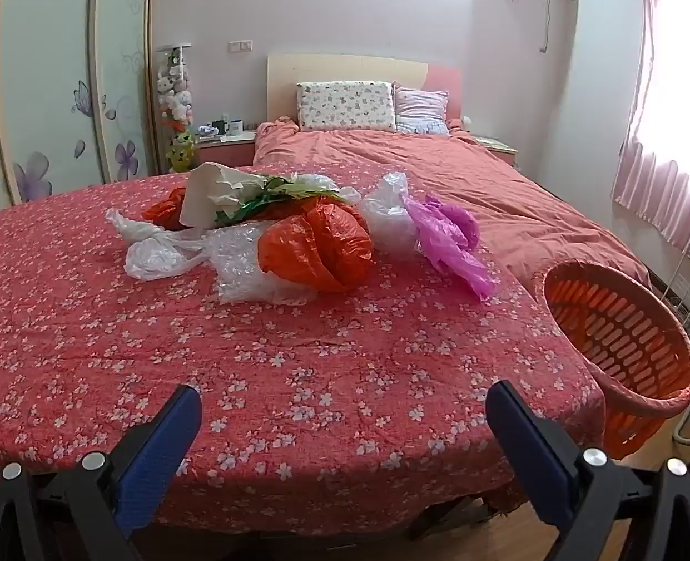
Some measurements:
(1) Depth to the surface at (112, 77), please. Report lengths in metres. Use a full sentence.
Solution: In this image, the depth of the surface at (112, 77) is roughly 1.35 meters.
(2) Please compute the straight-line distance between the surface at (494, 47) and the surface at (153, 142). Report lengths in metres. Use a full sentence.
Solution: Measured in 3D, the distance from the surface at (494, 47) to the surface at (153, 142) is 2.82 meters.
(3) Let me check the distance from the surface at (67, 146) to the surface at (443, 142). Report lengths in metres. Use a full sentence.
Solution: The surface at (67, 146) and the surface at (443, 142) are 2.17 meters apart.
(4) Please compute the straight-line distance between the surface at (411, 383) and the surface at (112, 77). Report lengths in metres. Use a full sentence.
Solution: A straight line from the surface at (411, 383) to the surface at (112, 77) would be 2.16 meters long.
